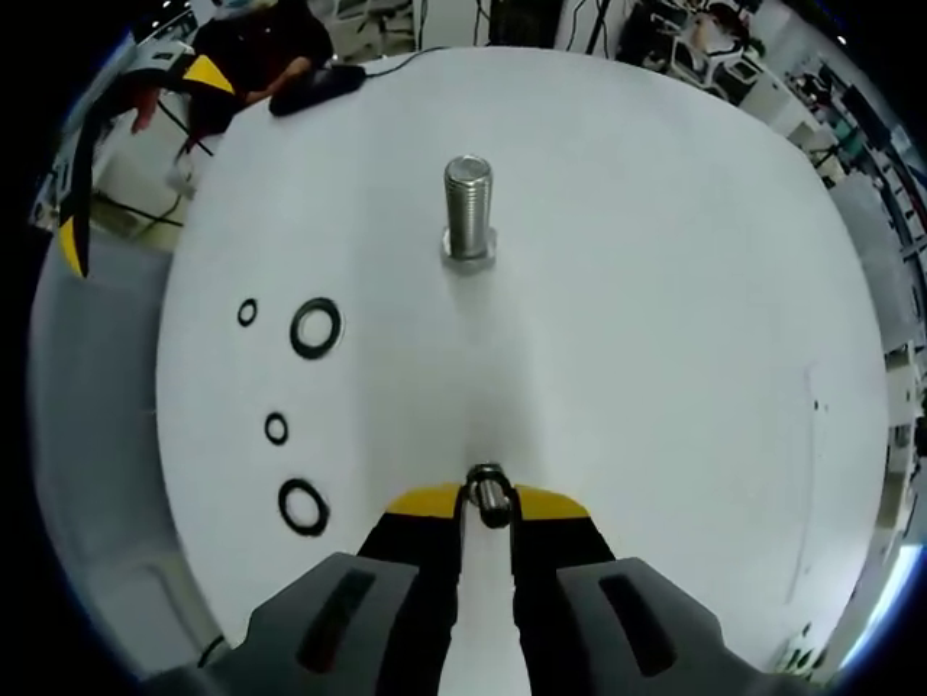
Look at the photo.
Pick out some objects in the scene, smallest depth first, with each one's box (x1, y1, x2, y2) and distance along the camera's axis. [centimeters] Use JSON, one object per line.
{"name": "black rubber ring", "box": [278, 478, 330, 536], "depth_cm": 13.9}
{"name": "large silver bolt", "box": [442, 155, 495, 274], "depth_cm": 14.6}
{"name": "black rubber ring", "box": [290, 297, 343, 360], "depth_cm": 16.0}

